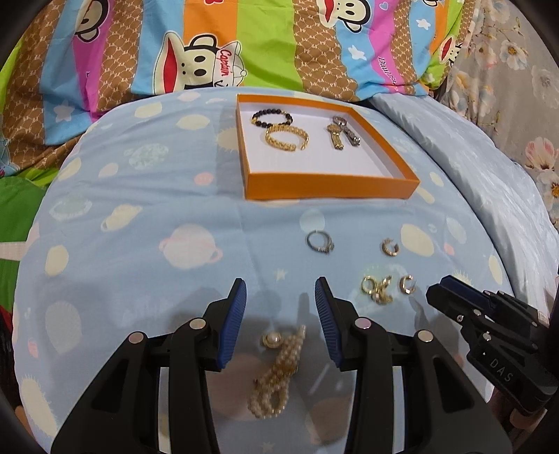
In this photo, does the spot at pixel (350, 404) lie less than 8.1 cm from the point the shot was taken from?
No
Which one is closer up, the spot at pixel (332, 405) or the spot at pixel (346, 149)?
The spot at pixel (332, 405)
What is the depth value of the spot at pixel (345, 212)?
Around 20.6 cm
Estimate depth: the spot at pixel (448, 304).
Around 11.4 cm
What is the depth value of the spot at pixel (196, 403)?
Around 4.1 cm
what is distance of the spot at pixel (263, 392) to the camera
Around 10.6 cm
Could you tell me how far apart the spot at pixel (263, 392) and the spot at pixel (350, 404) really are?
Around 6.3 cm
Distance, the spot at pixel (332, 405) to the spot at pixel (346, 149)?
Around 30.2 cm
